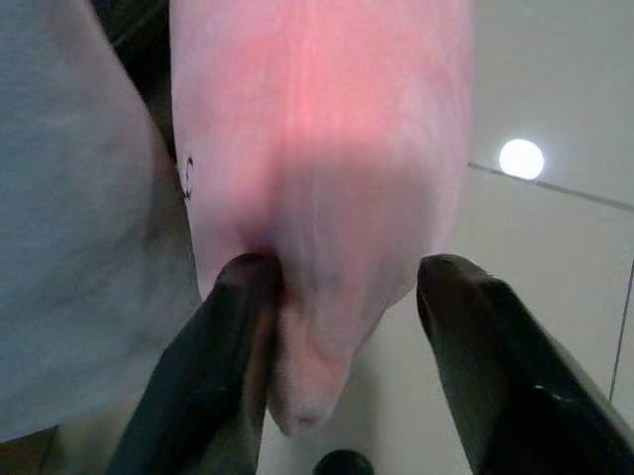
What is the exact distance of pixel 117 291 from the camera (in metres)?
0.171

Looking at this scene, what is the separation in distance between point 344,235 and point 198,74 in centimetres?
6.5

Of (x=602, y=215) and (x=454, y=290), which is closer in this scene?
(x=454, y=290)

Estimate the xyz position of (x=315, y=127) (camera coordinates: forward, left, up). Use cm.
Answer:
(8.5, 0.0, 2.3)

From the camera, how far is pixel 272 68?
0.298 ft

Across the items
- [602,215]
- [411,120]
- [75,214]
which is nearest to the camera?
[411,120]

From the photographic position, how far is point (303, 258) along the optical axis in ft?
0.285

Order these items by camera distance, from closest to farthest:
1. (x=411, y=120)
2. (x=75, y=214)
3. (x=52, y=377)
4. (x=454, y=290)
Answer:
(x=454, y=290) → (x=411, y=120) → (x=75, y=214) → (x=52, y=377)

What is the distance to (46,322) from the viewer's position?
0.149m

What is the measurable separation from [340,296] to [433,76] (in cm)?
7.2

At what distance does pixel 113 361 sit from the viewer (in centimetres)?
20.7

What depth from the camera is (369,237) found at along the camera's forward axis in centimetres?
8.8

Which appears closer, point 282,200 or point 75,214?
point 282,200

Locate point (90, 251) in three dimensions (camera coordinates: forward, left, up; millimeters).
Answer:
(142, 80, -6)

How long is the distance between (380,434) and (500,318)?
440 millimetres

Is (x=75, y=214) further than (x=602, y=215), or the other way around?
(x=602, y=215)

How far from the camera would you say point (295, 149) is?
0.085 m

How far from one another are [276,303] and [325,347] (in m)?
0.015

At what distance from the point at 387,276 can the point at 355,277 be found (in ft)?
0.033

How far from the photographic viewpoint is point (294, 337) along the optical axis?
0.088m

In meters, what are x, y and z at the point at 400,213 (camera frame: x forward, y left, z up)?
(0.094, -0.019, 0.005)

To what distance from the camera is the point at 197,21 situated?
0.371ft

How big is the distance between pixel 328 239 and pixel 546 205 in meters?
0.482
